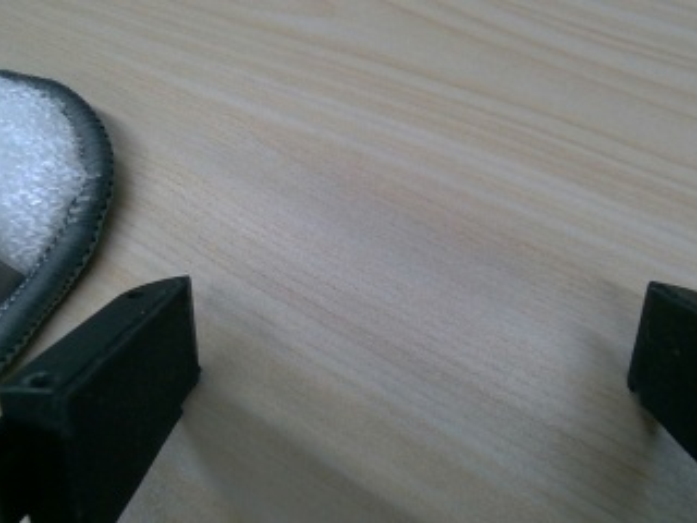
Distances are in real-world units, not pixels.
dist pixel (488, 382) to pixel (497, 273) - 2.6 cm
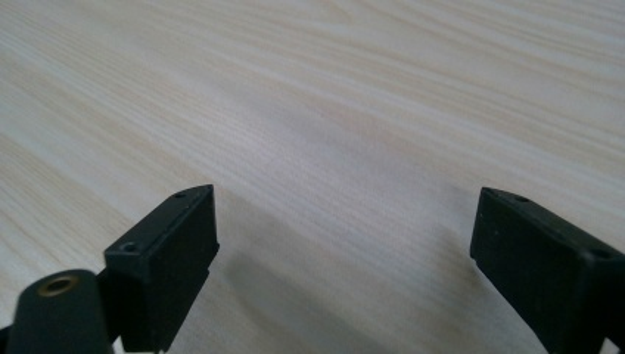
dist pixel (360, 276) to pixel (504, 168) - 6.8 cm
